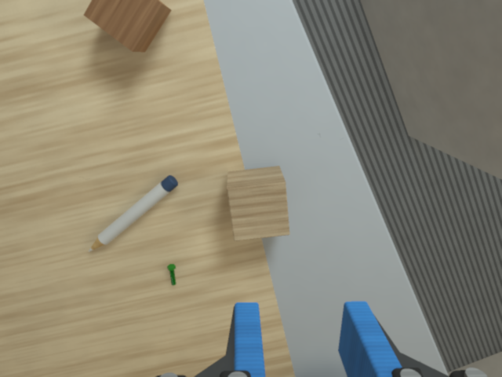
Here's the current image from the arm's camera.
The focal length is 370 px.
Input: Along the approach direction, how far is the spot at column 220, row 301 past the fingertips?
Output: Still 18.2 centimetres.
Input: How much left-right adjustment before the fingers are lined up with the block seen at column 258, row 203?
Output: Probably 0.4 centimetres to the left.
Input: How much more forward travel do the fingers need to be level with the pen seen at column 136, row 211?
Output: 17.1 centimetres in the pointing direction.
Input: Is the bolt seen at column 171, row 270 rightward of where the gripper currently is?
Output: no
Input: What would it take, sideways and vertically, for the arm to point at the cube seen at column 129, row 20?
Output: Move 8.0 centimetres to the left and 9.8 centimetres up.
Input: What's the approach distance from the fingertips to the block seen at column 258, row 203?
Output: 14.1 centimetres from the fingertips.
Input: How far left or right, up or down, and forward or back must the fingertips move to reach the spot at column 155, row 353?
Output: That's 9.6 centimetres to the left, 18.1 centimetres down and 18.3 centimetres forward.
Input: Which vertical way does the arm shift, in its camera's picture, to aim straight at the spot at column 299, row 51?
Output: It's up.
